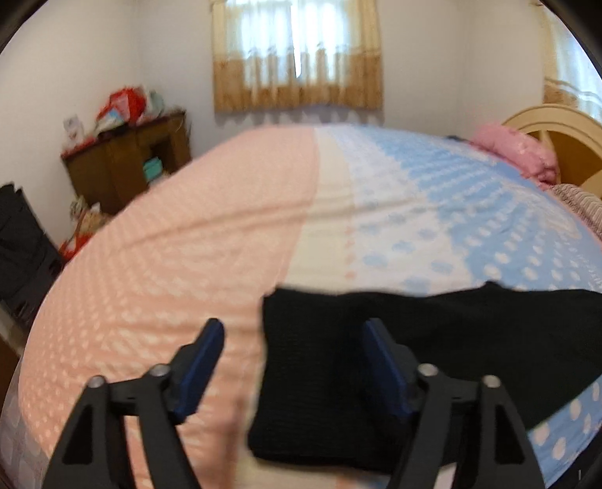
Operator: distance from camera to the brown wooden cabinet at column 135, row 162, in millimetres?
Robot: 1350 millimetres
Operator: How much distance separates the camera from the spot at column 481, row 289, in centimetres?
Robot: 19.9 centimetres
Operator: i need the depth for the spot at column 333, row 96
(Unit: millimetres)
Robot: 1826 millimetres
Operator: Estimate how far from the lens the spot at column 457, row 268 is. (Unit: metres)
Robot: 0.252 metres
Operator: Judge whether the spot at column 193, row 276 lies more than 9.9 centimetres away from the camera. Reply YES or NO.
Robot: YES
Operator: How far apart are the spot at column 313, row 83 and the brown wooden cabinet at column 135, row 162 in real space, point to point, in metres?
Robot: 1.579 metres
